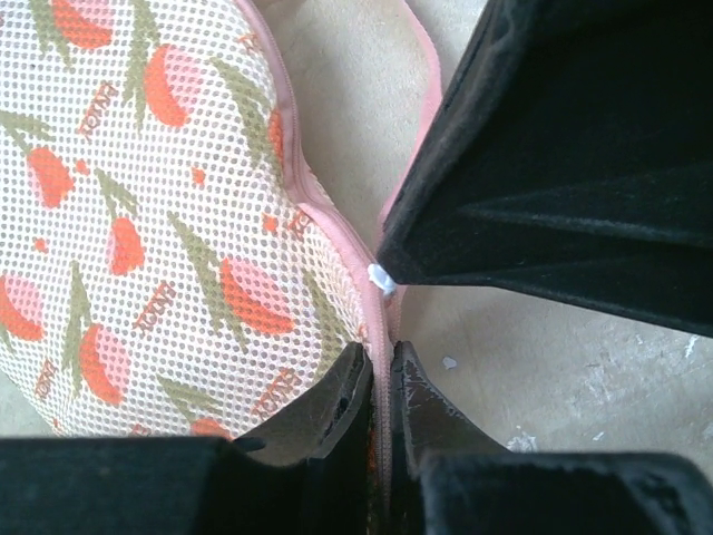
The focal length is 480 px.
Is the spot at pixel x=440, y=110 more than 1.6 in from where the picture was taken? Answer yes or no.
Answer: yes
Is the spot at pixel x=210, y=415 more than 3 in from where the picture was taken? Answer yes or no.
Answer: yes
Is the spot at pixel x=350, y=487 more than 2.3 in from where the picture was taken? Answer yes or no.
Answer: yes
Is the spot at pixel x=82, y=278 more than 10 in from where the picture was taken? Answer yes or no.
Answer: no
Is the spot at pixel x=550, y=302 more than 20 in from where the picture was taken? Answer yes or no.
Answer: no
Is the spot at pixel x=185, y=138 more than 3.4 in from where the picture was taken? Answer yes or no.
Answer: yes
